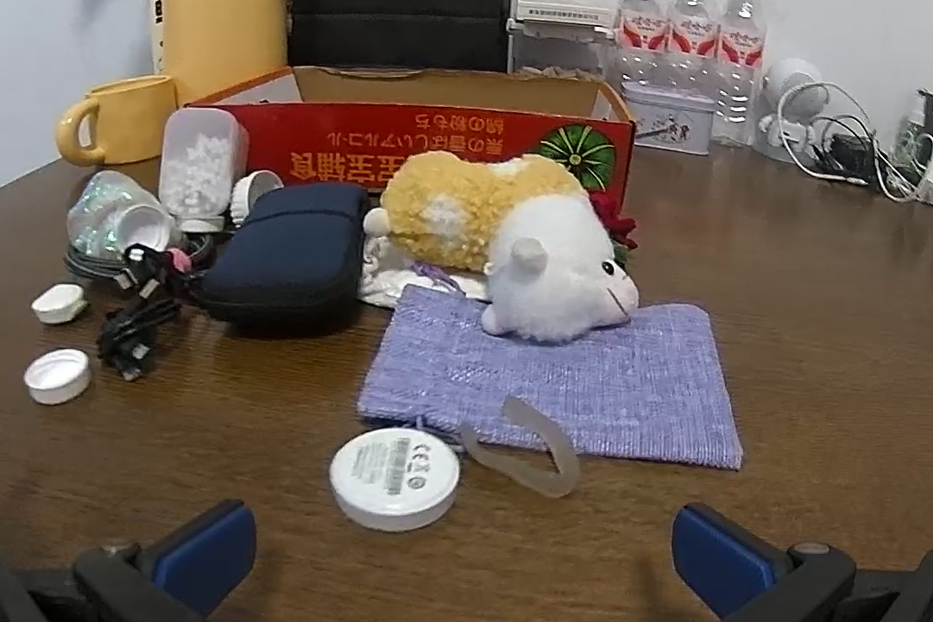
Give the horizontal direction the red cardboard box at x=314, y=123 has to move in to be centred in the image.
Right

which direction does the red cardboard box at x=314, y=123 need to be dragged to reach the yellow-and-white plush toy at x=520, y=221, right or left?
Right

compared to the red cardboard box at x=314, y=123, is the white round plastic disc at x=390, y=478 closer to or farther from the camera?
Closer

